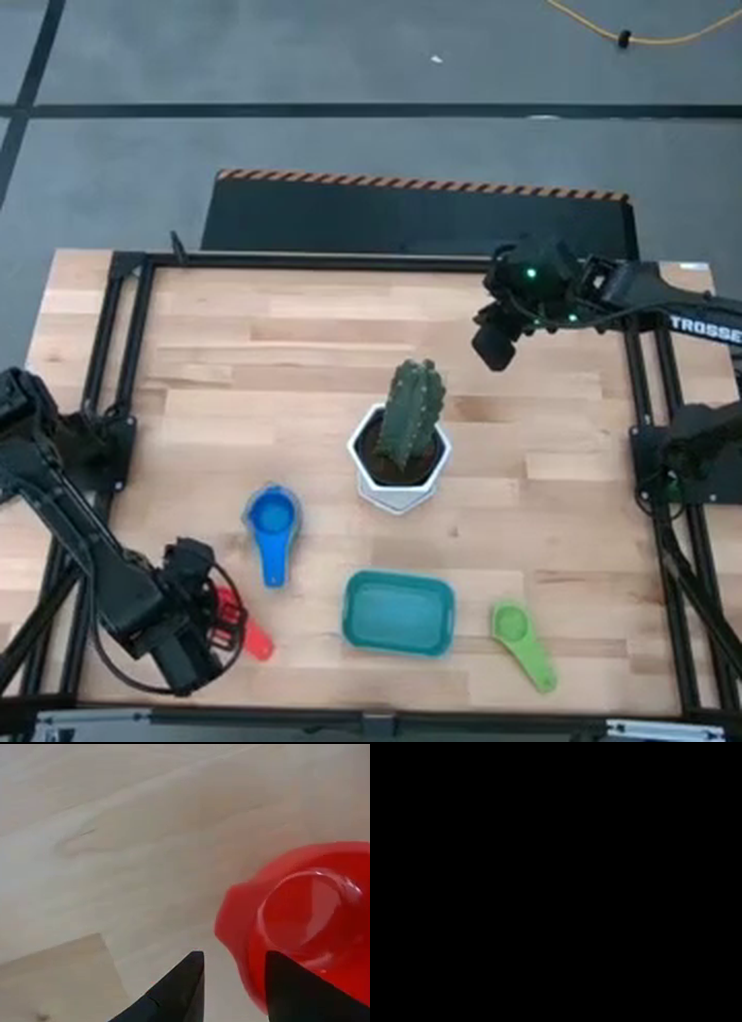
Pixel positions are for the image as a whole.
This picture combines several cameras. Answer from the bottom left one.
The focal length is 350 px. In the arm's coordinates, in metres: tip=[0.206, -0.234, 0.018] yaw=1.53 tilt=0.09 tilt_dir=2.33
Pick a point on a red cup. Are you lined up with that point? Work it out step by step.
Red cup: at (336, 927)
Where the gripper would land: (223, 935)
Offset right in the picture ≈ 0.045 m
Offset up in the picture ≈ 0.002 m
Picture right, in the arm's axes = (cos(yaw), sin(yaw)) = (cos(1.53), sin(1.53)) = (0.041, 0.999)
Picture up, in the arm's axes = (-sin(yaw), cos(yaw)) = (-0.999, 0.041)
Move = offset right × picture right + offset up × picture up = 0.045 × (0.041, 0.999) + 0.002 × (-0.999, 0.041) = (0.000, 0.045) m
Goal = tip + move = (0.206, -0.234) + (0.000, 0.045) = (0.206, -0.189) m
Distance to move = √(0.000² + 0.045²) = 0.045 m
Lined up (within 0.02 m)? 0.045 ≥ 0.02, so no
